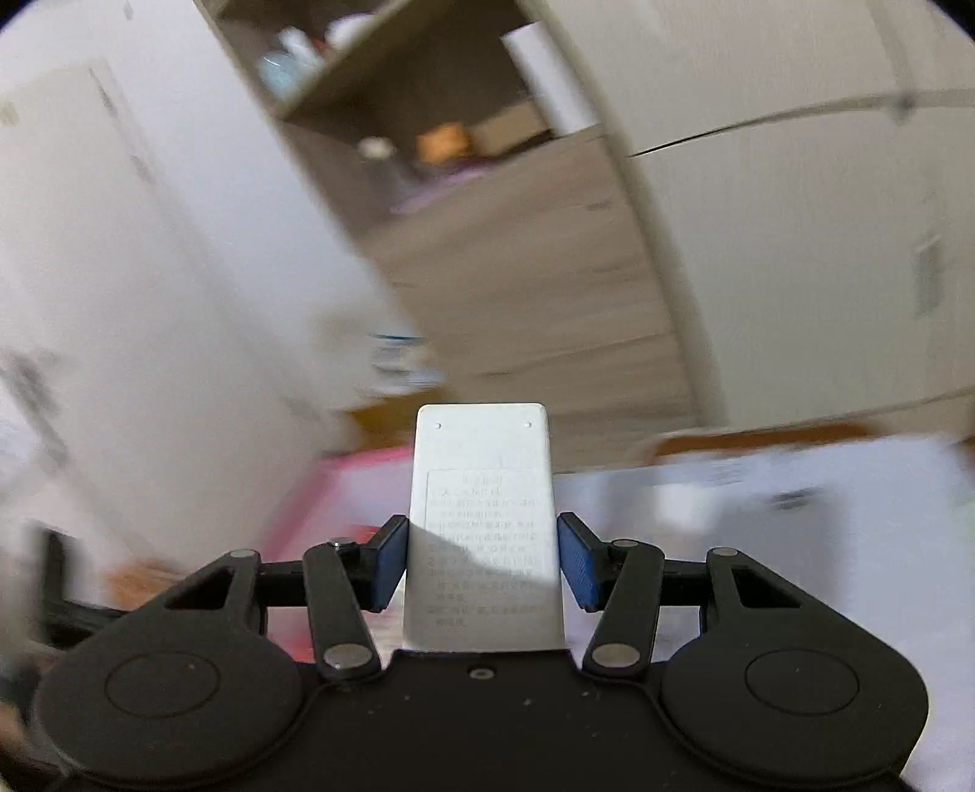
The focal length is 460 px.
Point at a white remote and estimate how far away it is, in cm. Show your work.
Location: (482, 524)
Edge pixels: (409, 530), (556, 526)
Span in the image = √((556 - 409)² + (530 - 526)²) = 147 px
Real span ≈ 4.3 cm
Depth = focal length · real span / span in the image = 460 · 4.3 / 147 = 13.5 cm
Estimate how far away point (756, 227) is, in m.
0.423
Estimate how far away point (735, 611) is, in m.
0.063
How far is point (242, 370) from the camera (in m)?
1.409
